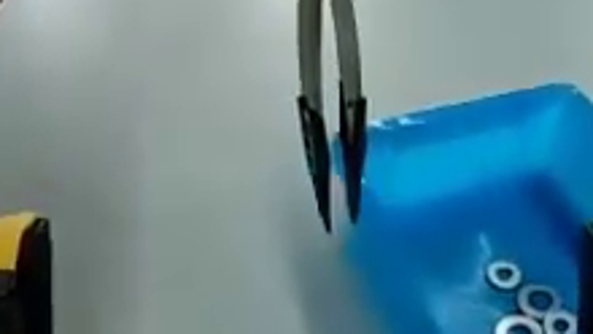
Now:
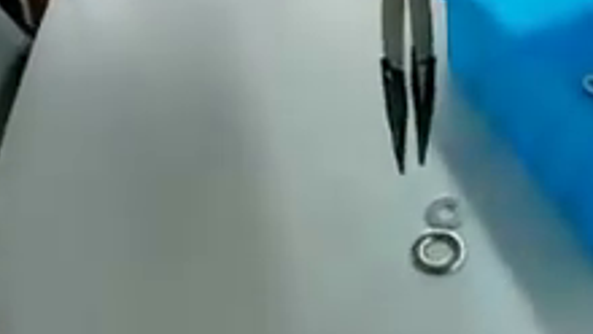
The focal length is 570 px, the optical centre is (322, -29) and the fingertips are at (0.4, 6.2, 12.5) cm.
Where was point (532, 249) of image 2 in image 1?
out of view
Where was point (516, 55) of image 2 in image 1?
[421, 230]
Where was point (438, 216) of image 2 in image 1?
out of view
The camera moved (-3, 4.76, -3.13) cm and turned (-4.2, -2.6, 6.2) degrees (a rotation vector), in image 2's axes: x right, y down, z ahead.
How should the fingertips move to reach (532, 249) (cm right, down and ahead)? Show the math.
Same point in image 1: out of view, so can't triangulate
Depth: about 17.5 cm
Right of the camera: about 7.4 cm
Down from the camera: about 9.9 cm
Offset = (right, down, depth) - fingertips = (7.4, 9.9, 17.5) - (0.4, 6.2, 12.5) = (7.0, 3.7, 5.0) cm
Between the fingers? no
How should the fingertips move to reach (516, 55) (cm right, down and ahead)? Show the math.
Same point in image 1: (421, 230)
Lens distortion: too large to triangulate
Depth: about 20.2 cm
Right of the camera: about 7.2 cm
Down from the camera: about 3.1 cm
Offset = (right, down, depth) - fingertips = (7.2, 3.1, 20.2) - (0.4, 6.2, 12.5) = (6.8, -3.1, 7.7) cm
Between the fingers? no
